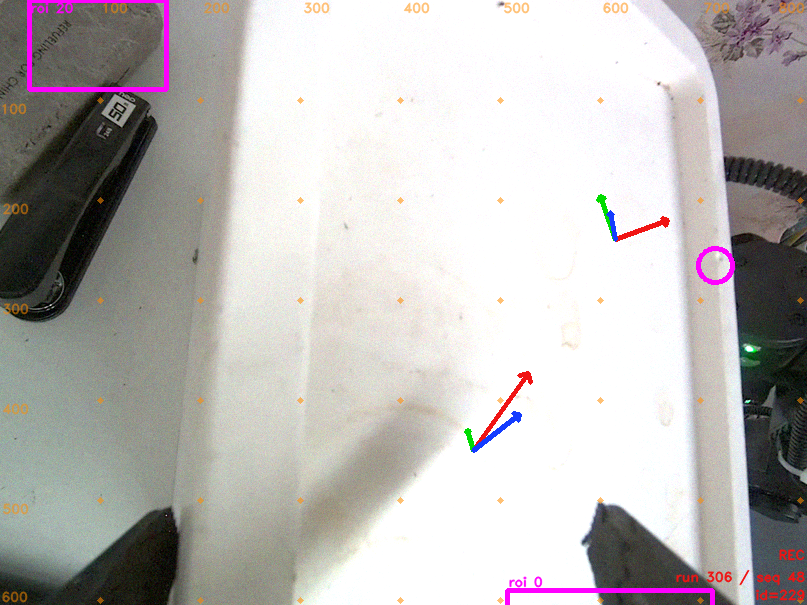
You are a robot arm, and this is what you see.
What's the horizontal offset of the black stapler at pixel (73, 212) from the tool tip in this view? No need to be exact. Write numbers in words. left: eighteen centimetres
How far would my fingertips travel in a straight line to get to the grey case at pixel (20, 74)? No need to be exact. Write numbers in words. thirty-three centimetres
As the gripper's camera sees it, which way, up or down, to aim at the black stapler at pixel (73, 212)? up
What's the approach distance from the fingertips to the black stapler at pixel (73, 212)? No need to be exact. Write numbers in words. eighteen centimetres
